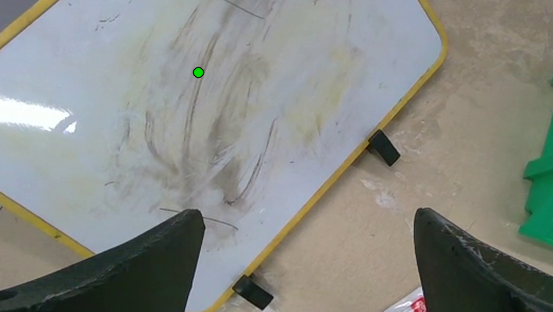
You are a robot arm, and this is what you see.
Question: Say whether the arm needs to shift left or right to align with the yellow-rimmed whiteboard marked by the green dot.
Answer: Left

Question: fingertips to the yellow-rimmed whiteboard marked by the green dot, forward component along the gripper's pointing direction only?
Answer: 5.2 inches

